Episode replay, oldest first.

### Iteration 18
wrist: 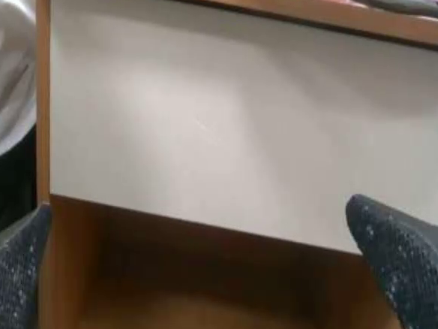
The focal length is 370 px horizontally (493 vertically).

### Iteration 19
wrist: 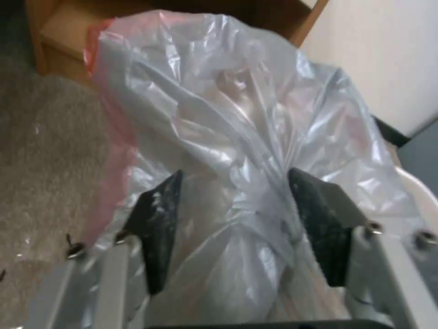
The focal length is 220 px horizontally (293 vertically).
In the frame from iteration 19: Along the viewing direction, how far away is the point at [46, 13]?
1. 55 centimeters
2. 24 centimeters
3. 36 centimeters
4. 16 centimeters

3

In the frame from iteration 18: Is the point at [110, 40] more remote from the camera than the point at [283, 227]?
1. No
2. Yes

1


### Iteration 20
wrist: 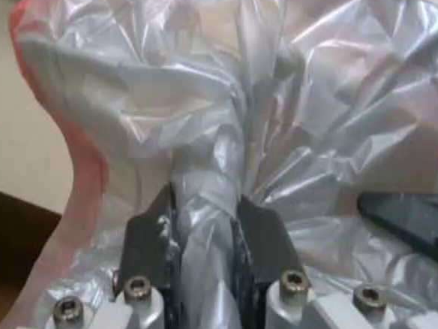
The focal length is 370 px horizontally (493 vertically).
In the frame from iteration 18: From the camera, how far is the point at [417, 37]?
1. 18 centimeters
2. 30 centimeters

2

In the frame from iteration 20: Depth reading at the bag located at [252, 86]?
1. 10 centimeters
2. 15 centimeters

2

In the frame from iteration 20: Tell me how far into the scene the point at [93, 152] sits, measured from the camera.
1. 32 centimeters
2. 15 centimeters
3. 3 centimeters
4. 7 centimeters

2

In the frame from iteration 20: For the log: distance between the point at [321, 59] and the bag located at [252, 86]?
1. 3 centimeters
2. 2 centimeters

1

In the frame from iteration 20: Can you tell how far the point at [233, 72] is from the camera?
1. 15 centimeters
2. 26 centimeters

1

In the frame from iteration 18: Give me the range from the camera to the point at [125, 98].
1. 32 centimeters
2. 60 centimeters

1

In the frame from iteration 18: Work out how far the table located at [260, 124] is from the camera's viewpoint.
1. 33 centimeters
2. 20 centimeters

1

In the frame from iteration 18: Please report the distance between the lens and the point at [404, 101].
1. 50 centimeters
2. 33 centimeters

2

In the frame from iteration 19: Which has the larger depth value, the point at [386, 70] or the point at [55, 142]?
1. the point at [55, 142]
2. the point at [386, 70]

2

